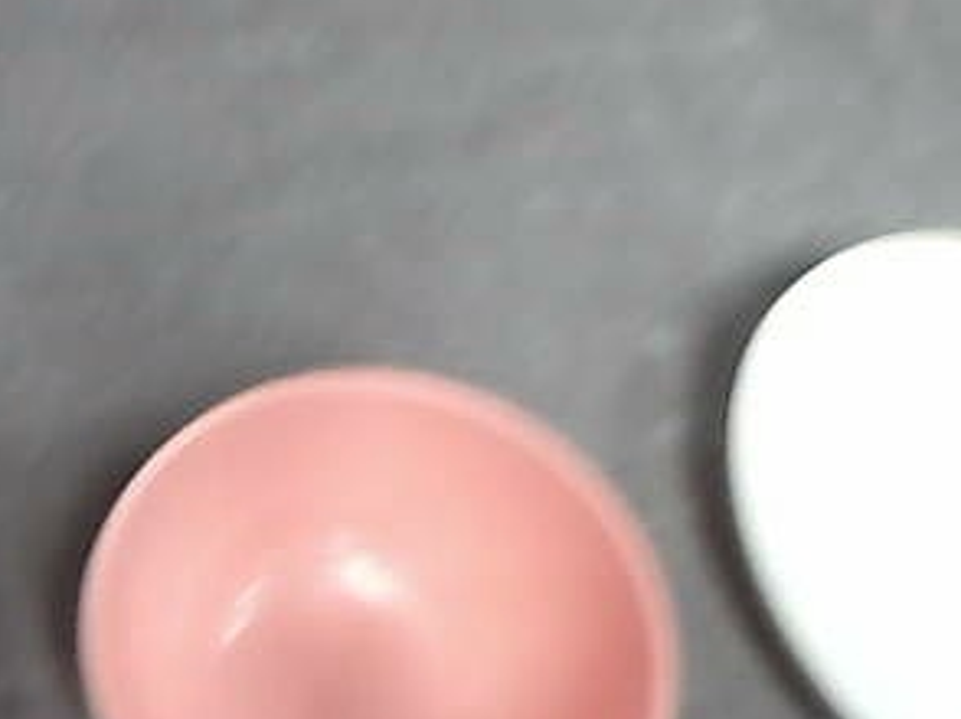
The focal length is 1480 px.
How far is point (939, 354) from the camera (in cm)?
46.6
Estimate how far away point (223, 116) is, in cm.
41.6
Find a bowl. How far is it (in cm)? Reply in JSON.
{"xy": [380, 616], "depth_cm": 34.9}
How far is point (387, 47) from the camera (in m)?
0.452
